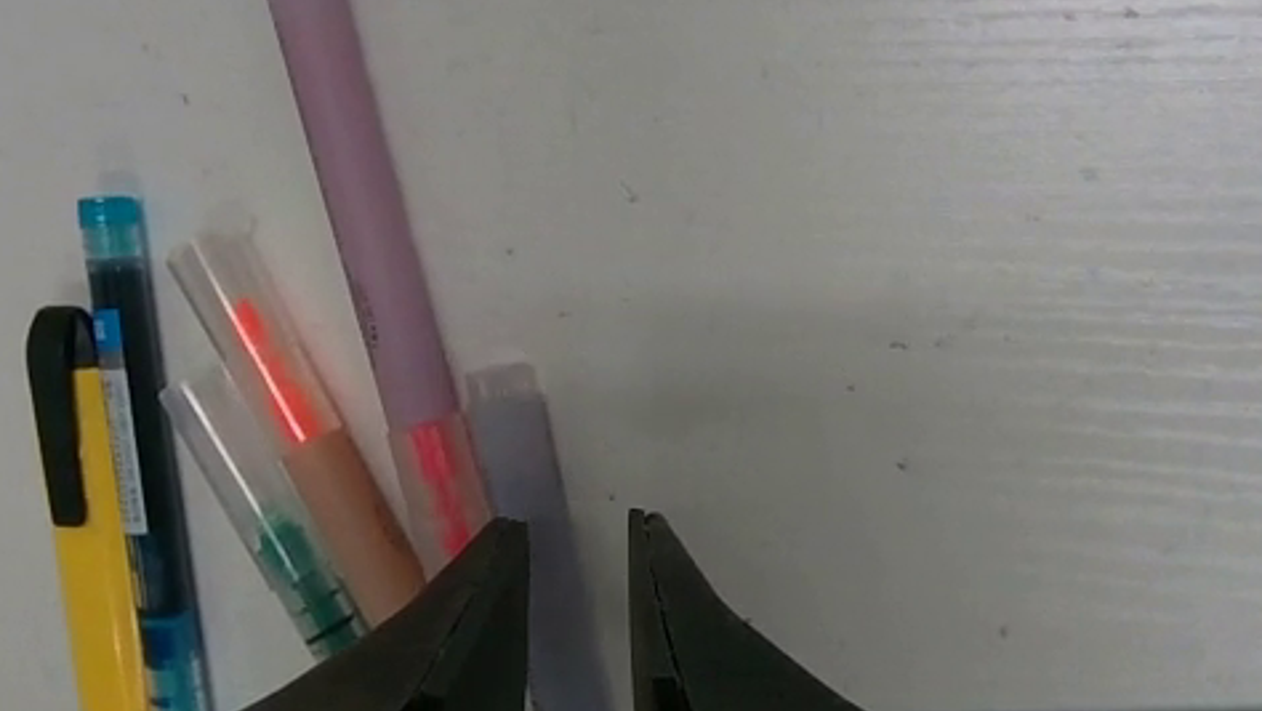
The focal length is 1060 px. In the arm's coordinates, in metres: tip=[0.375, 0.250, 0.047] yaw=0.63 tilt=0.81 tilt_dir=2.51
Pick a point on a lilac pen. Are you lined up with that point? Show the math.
Lilac pen: pixel (523, 462)
Going straight down, the gripper lands at: (618, 511)
Error right in the image ≈ -0.015 m
Error up in the image ≈ 0.008 m
Image right, in the arm's axes = (cos(yaw), sin(yaw)) = (cos(0.63), sin(0.63)) = (0.808, 0.589)
Image up, in the arm's axes = (-sin(yaw), cos(yaw)) = (-0.589, 0.808)
Move = error right × image right + error up × image up = -0.015 × (0.808, 0.589) + 0.008 × (-0.589, 0.808) = (-0.017, -0.002) m
Goal = tip + move = (0.375, 0.250) + (-0.017, -0.002) = (0.358, 0.248) m
Length of the move = √((-0.017)² + (-0.002)²) = 0.017 m
Lined up (within 0.02 m)? 0.017 < 0.02, so yes
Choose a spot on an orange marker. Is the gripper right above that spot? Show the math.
Orange marker: pixel (302, 422)
Going straight down, the gripper lands at: (618, 511)
Error right in the image ≈ -0.054 m
Error up in the image ≈ 0.014 m
Image right, in the arm's axes = (cos(yaw), sin(yaw)) = (cos(0.63), sin(0.63)) = (0.808, 0.589)
Image up, in the arm's axes = (-sin(yaw), cos(yaw)) = (-0.589, 0.808)
Move = error right × image right + error up × image up = -0.054 × (0.808, 0.589) + 0.014 × (-0.589, 0.808) = (-0.052, -0.020) m
Goal = tip + move = (0.375, 0.250) + (-0.052, -0.020) = (0.323, 0.230) m
Length of the move = √((-0.052)² + (-0.020)²) = 0.056 m
Lined up (within 0.02 m)? 0.056 ≥ 0.02, so no
